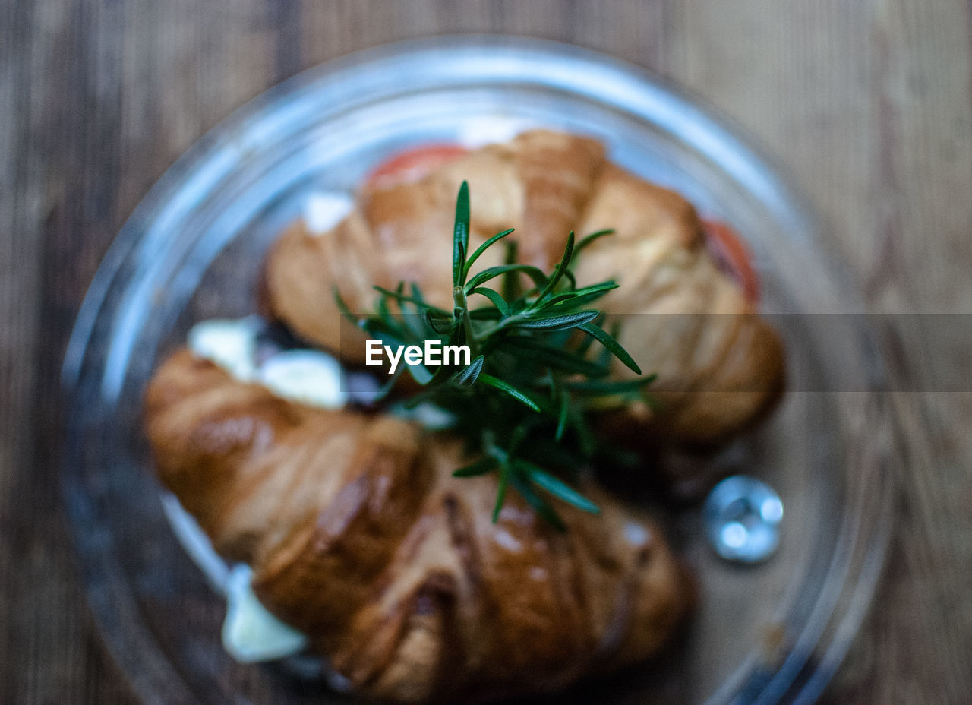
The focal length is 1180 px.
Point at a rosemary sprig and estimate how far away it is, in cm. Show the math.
Position in the image: (515, 365)
Endpoints: (460, 188), (597, 511)
Apparent span = sqrt((597 - 460)**2 + (511 - 188)**2) = 351 px
Actual span ~ 7.7 cm
Depth = focal length * actual span / apparent span = 1180 * 7.7 / 351 = 25.9 cm
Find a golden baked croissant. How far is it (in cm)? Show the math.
Position in the image: (405, 545)
Endpoints: (149, 431), (654, 649)
Apparent span = sqrt((654 - 149)**2 + (649 - 431)**2) = 550 px
Actual span ~ 13.2 cm
Depth = focal length * actual span / apparent span = 1180 * 13.2 / 550 = 28.3 cm
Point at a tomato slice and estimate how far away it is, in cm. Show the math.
Position in the image: (412, 164)
Endpoints: (364, 181), (464, 147)
Apparent span = sqrt((464 - 364)**2 + (181 - 147)**2) = 106 px
Actual span ~ 3.0 cm
Depth = focal length * actual span / apparent span = 1180 * 3.0 / 106 = 33.4 cm
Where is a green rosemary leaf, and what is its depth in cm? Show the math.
Position in the image: (550, 356)
Endpoints: (503, 340), (607, 374)
Apparent span = sqrt((607 - 503)**2 + (374 - 340)**2) = 109 px
Actual span ~ 2.3 cm
Depth = focal length * actual span / apparent span = 1180 * 2.3 / 109 = 24.9 cm
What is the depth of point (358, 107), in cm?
35.2
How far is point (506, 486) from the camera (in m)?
0.280
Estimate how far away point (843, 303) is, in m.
0.346
